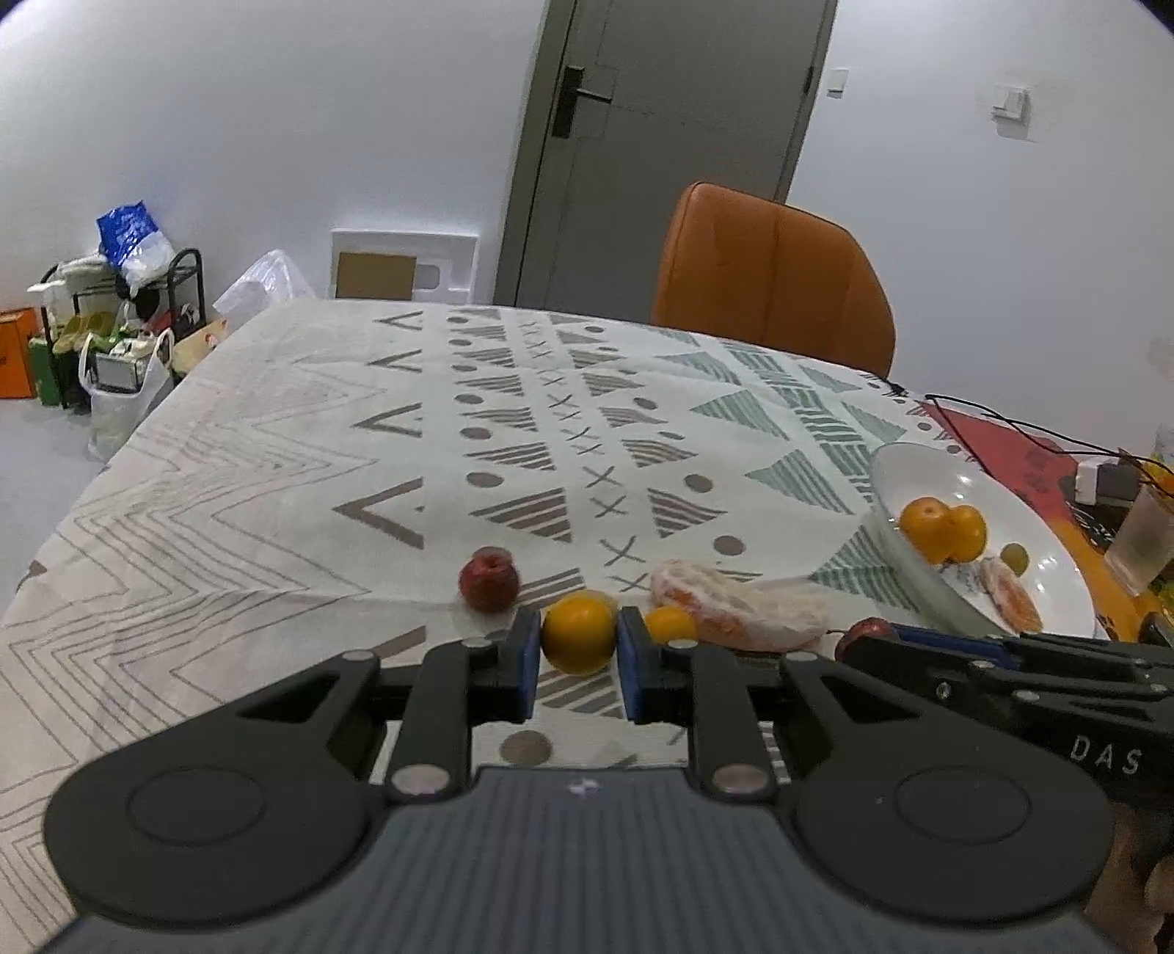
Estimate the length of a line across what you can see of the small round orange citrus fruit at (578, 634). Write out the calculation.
Physical span ≈ 2.1 cm
Edge pixels: (578, 594), (578, 675)
Span in pixels = 675 − 594 = 81 px
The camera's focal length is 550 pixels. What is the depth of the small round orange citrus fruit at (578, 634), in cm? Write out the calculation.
Distance = focal length × physical span / span in pixels = 550 × 2.1 / 81 = 14.3 cm
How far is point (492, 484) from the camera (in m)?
0.277
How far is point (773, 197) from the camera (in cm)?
157.2
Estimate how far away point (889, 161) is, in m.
1.096
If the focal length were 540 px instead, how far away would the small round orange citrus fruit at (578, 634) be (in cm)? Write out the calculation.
Distance = focal length × physical span / span in pixels = 540 × 2.1 / 81 = 14.0 cm
